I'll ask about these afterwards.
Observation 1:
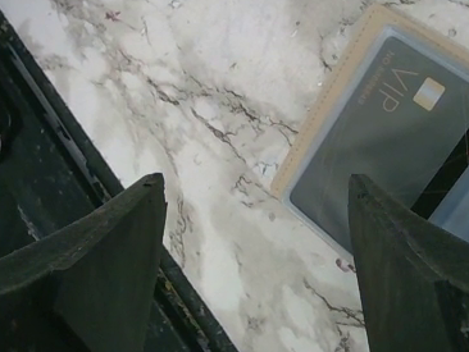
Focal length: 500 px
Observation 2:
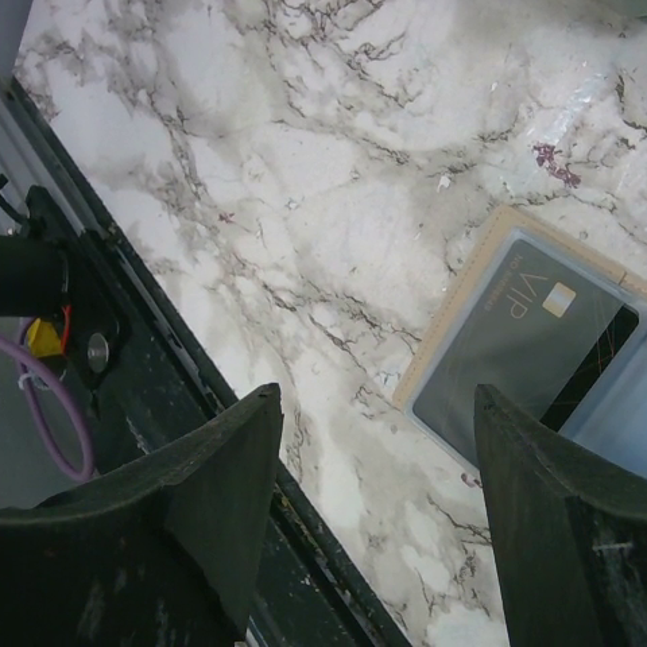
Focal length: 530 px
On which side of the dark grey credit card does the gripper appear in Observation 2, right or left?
left

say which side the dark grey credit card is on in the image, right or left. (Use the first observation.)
right

